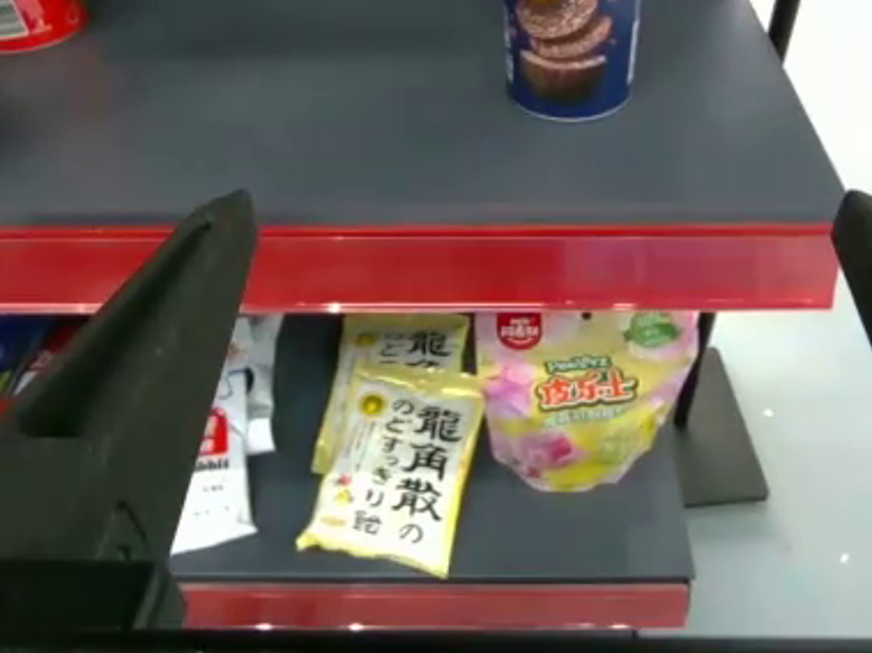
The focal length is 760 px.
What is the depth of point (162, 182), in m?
0.355
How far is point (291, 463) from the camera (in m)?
0.729
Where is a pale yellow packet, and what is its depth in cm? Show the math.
Location: (389, 495)
Edges: (372, 557), (414, 369)
Size in the image = √((414 − 372)² + (557 − 369)²) = 193 px
Physical size ≈ 18.9 cm
Distance from the camera = focal length × physical size ÷ size in the image = 760 × 18.9 ÷ 193 = 74.4 cm
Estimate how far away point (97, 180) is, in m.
0.357
